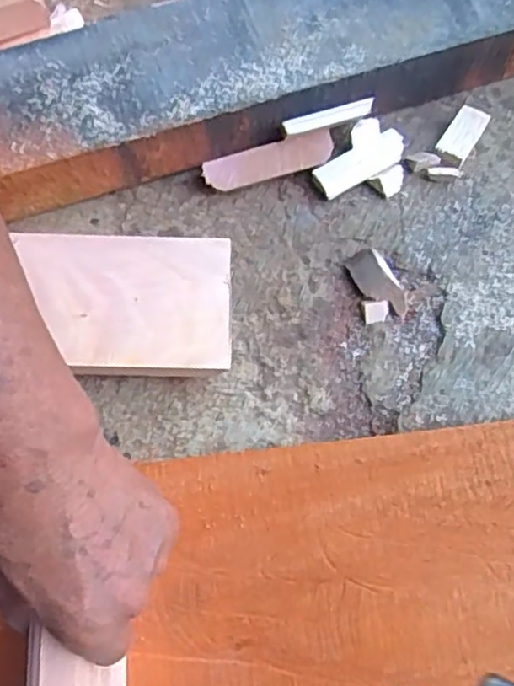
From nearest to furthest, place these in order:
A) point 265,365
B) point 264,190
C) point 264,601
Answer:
point 264,601 < point 265,365 < point 264,190

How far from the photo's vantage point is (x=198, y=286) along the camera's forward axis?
0.510 m

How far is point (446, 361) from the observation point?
1.657ft

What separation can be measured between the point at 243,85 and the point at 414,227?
0.180m

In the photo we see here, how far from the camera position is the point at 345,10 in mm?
554

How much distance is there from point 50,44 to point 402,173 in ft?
1.026

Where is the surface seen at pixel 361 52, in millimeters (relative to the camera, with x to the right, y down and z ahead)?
(83, -232, 531)

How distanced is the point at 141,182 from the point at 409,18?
0.260 meters

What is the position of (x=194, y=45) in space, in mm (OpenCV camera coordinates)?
(-51, -243, 544)

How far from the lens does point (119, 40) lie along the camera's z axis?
550 mm

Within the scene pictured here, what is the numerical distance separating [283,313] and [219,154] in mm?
147

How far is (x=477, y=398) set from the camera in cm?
49.3

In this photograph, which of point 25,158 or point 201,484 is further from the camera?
point 25,158

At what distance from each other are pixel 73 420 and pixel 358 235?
32.8 cm

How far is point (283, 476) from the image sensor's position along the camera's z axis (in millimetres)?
447

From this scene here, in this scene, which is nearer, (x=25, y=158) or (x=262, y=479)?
(x=262, y=479)

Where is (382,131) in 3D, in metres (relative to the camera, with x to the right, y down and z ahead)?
(0.108, -0.181, 0.566)

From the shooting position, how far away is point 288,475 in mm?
448

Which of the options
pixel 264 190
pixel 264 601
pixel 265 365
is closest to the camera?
pixel 264 601

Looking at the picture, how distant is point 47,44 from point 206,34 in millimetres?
132

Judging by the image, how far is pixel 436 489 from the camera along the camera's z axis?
1.446 ft

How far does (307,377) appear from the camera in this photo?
1.668 ft

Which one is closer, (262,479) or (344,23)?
(262,479)
